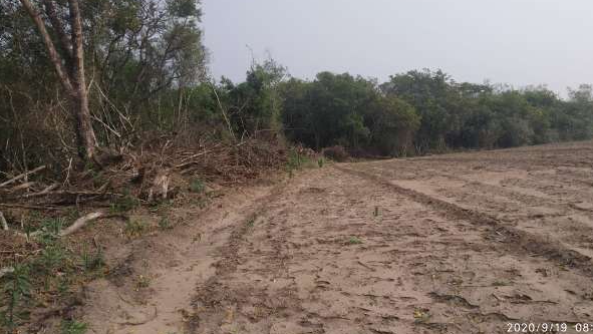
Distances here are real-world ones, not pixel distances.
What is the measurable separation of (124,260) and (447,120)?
25.0 meters

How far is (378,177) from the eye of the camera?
10.3 meters

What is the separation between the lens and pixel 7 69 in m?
9.87

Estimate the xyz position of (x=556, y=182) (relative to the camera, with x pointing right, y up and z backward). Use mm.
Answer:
(4610, -267, -7310)

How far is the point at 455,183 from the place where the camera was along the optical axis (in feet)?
27.3

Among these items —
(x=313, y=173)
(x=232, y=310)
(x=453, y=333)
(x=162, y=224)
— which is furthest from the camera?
(x=313, y=173)

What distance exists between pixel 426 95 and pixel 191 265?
88.3 ft

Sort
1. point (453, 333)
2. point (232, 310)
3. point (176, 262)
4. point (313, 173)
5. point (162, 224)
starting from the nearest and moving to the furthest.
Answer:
point (453, 333)
point (232, 310)
point (176, 262)
point (162, 224)
point (313, 173)

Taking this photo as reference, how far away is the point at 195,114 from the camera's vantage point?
14.0 meters

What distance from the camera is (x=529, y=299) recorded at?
310 centimetres

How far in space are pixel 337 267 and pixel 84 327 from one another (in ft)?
7.07

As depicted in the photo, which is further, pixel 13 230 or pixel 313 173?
pixel 313 173

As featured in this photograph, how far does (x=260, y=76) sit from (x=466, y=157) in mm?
8824

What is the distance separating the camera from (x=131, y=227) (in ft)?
18.1

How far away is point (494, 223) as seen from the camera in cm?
500

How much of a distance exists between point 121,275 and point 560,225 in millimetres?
4714

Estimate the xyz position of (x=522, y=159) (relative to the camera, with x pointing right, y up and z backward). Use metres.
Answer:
(6.28, 0.20, -11.47)

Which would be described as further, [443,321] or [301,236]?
[301,236]

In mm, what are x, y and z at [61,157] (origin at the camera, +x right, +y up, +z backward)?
(-4115, 159, -7345)

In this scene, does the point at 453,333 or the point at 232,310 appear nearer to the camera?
the point at 453,333

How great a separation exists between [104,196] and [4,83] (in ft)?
16.8

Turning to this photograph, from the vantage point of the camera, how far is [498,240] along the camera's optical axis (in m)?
4.41

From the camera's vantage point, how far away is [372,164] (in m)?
15.3
